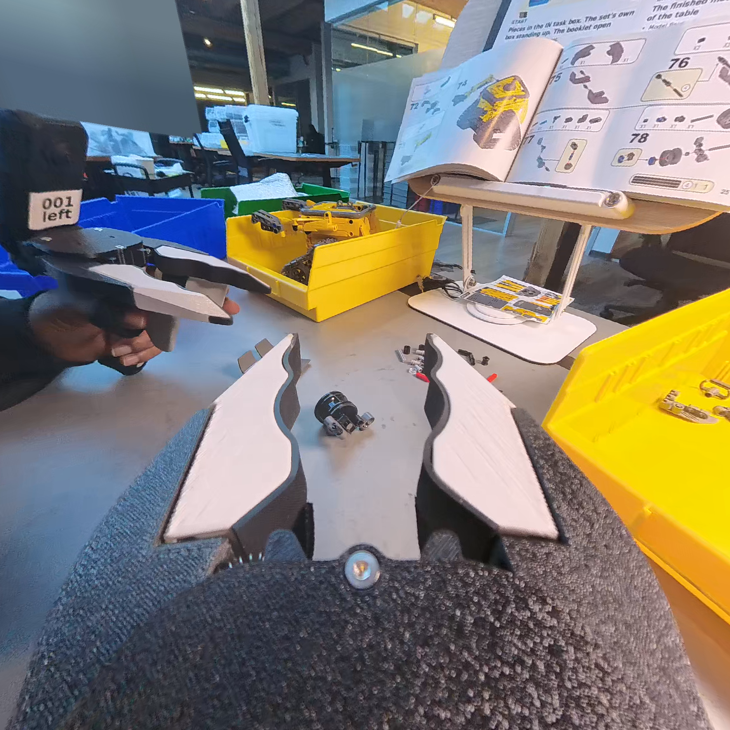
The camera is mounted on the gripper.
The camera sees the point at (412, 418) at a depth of 27.9cm.
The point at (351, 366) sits 34.2cm from the camera.
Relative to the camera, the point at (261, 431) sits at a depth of 8.3cm.
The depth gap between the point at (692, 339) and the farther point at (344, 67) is 477.8cm.
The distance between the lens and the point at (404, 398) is 30.1cm.
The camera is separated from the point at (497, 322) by 42.0cm.
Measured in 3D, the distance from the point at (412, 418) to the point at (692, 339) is 25.1cm.
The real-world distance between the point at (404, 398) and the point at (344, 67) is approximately 674.6cm.
